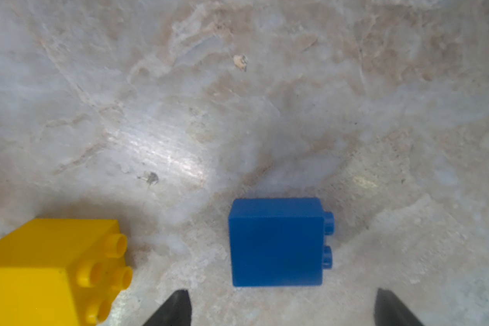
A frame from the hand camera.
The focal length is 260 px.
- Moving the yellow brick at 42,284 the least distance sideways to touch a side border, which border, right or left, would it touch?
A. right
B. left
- B
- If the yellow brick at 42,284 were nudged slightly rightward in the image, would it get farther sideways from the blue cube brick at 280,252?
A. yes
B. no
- B
